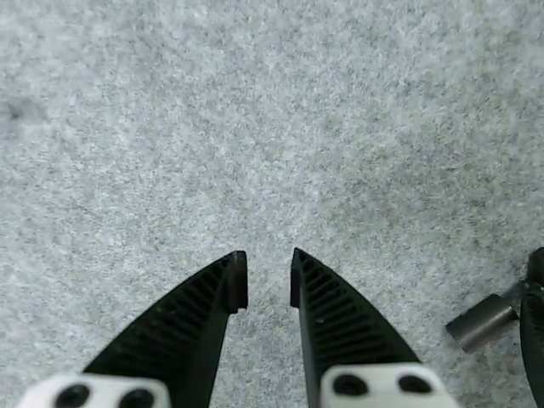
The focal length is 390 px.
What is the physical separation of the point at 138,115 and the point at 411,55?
12.9cm

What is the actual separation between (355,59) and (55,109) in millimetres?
141

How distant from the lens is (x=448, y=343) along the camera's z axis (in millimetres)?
229

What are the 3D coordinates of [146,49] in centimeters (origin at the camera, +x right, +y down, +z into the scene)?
(-5.1, -6.7, 17.4)

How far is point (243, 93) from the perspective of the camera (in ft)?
0.59

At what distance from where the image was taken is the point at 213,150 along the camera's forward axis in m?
0.19

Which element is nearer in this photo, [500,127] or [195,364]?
[195,364]

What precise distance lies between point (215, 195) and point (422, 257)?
0.12m

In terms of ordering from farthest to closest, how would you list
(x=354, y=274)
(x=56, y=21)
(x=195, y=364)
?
(x=354, y=274)
(x=56, y=21)
(x=195, y=364)

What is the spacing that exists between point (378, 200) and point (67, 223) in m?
0.16

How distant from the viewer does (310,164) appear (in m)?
0.19

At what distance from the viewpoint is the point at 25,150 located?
188 millimetres

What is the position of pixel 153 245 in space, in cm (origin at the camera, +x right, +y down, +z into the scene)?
(-5.7, 2.4, 20.4)

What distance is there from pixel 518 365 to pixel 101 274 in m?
0.25

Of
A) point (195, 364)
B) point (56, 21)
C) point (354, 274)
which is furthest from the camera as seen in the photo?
point (354, 274)

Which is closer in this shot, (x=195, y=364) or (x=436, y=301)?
(x=195, y=364)

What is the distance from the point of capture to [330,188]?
195mm

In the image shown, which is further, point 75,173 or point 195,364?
point 75,173

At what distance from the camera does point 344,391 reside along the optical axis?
0.07 m

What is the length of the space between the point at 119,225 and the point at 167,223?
0.03m

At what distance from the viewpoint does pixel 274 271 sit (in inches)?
8.20

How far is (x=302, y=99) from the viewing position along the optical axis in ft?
0.59

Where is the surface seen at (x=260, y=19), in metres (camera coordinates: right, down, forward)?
(0.000, -0.079, 0.170)
